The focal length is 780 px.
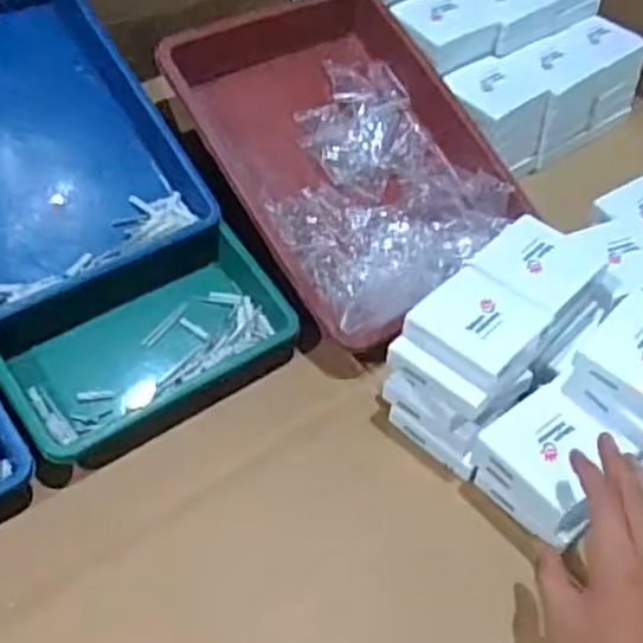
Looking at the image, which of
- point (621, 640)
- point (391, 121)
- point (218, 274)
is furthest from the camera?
point (391, 121)

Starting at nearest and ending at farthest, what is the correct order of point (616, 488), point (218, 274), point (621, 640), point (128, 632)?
point (621, 640), point (616, 488), point (128, 632), point (218, 274)

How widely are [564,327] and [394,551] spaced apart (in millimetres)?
229

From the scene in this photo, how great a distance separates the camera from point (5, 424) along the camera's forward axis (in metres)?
0.596

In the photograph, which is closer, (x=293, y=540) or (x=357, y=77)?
(x=293, y=540)

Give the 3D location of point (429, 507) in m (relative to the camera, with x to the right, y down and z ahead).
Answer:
(0.085, 0.147, 0.619)

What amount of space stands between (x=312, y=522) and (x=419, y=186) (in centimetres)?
36.5

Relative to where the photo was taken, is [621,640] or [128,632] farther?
[128,632]

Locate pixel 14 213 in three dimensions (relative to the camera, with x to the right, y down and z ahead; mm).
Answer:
(-276, -97, 712)

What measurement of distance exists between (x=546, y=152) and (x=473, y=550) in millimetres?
487

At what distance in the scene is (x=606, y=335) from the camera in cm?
59.8

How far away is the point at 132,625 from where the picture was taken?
0.574 meters

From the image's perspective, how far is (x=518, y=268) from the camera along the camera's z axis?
2.093ft

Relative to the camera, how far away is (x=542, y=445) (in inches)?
22.60

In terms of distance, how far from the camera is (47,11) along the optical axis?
78.1 centimetres

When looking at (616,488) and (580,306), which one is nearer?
(616,488)

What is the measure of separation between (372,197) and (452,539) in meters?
0.352

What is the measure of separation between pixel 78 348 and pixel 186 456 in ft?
0.437

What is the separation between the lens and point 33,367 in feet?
2.126

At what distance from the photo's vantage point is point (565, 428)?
1.926 feet

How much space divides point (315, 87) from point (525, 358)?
1.263ft

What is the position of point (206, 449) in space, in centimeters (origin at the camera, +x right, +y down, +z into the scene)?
(-9.5, 10.6, 64.9)

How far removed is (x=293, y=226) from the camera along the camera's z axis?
0.738 meters
